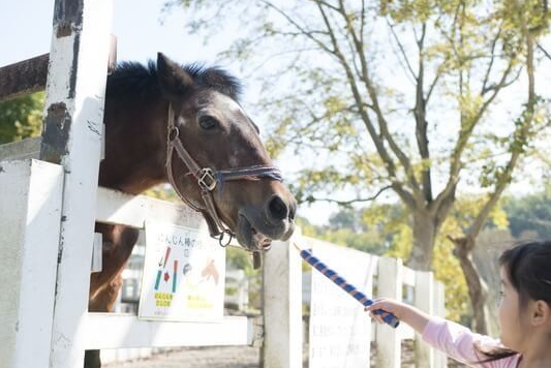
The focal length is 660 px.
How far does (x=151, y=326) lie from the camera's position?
8.21 ft

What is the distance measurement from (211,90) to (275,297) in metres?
1.07

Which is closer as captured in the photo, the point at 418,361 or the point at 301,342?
the point at 301,342

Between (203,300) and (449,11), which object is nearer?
(203,300)

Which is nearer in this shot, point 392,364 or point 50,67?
point 50,67

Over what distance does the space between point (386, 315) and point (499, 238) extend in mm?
28474

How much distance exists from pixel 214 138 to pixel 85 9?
0.74 metres

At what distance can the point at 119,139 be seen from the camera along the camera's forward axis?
291 cm

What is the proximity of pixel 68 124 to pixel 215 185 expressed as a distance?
67cm

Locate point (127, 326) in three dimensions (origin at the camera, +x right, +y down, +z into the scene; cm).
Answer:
(-53, 51, 239)

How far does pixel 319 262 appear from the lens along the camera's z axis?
244 centimetres

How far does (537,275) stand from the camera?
1742 mm

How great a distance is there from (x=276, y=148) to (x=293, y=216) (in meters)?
9.42

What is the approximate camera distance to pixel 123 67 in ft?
9.98

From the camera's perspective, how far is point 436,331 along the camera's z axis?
2121mm

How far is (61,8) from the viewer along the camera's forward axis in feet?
7.28

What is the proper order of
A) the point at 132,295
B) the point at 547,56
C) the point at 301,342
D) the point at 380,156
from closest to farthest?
the point at 301,342, the point at 547,56, the point at 380,156, the point at 132,295

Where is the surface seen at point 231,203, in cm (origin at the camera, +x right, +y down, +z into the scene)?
(-17, 7, 257)

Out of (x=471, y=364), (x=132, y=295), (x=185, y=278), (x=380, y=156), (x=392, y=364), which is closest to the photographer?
(x=471, y=364)

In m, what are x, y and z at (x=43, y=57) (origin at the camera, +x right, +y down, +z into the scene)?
(-0.80, -0.44, 2.30)

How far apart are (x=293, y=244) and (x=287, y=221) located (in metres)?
0.84

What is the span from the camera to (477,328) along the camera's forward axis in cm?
1293

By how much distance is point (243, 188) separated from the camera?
2576 mm
